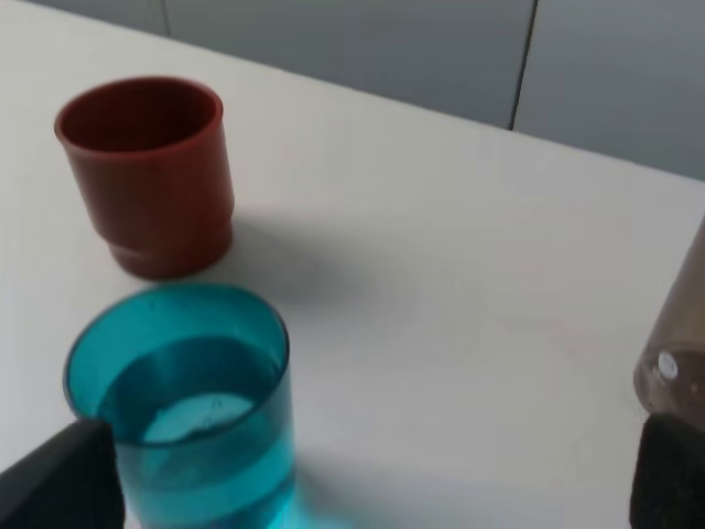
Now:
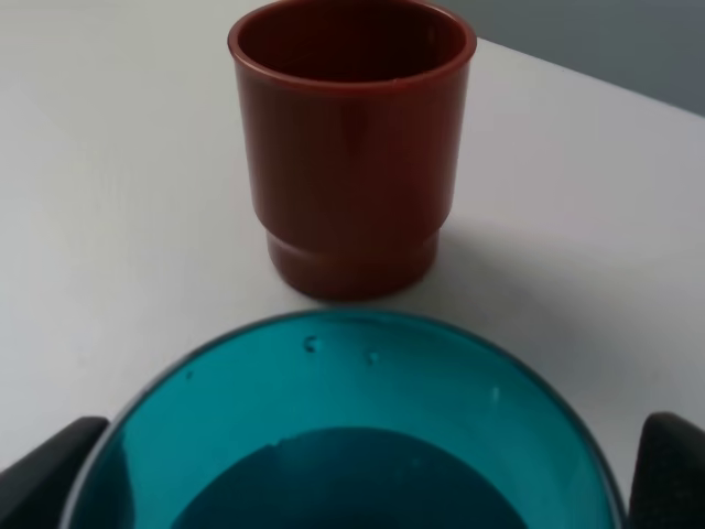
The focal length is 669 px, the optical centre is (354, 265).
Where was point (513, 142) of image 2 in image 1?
[279, 145]
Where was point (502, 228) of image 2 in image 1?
[279, 210]
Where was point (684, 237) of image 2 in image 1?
[392, 194]
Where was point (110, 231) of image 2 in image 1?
out of view
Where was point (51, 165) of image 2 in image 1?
out of view
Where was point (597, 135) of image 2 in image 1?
[335, 130]
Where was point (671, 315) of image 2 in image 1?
[384, 246]
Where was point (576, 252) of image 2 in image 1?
[327, 218]
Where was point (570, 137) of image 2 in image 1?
[317, 135]
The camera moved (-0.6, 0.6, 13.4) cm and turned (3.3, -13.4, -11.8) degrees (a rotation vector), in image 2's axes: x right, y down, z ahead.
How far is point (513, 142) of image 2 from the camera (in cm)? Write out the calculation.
In image 1: (279, 145)
Lens distortion: small
Without the rotation = (279, 145) rotated by (-3.3, 13.4, 11.8) degrees = (457, 187)
Parallax in x = 457 - 513 = -56 px
Pixels from centre = 457 - 354 = 103 px
Depth = (focal length * move right - pixels from centre * move ahead) / parallax = (669 * (-0.6) - 103 * 13.4) / (-56) = (-401.4 - 1380.2) / (-56) = -1781.6 / (-56) = 31.8 cm
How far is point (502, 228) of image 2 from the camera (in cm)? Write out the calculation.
In image 1: (279, 210)
Lens distortion: small
Without the rotation = (279, 210) rotated by (-3.3, 13.4, 11.8) degrees = (444, 250)
Parallax in x = 444 - 502 = -58 px
Pixels from centre = 444 - 354 = 90 px
Depth = (focal length * move right - pixels from centre * move ahead) / parallax = (669 * (-0.6) - 90 * 13.4) / (-58) = (-401.4 - 1206) / (-58) = -1607.4 / (-58) = 27.7 cm
